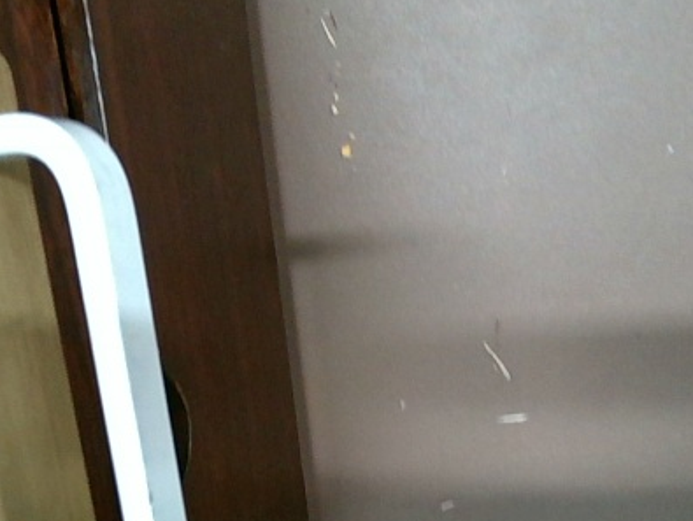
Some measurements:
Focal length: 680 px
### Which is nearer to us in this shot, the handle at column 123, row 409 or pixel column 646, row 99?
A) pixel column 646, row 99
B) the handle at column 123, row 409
B)

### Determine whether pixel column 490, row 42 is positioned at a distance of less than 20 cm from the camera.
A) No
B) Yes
A)

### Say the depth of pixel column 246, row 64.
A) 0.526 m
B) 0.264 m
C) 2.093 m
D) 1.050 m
B)

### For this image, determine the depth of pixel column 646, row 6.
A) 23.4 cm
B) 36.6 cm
A)

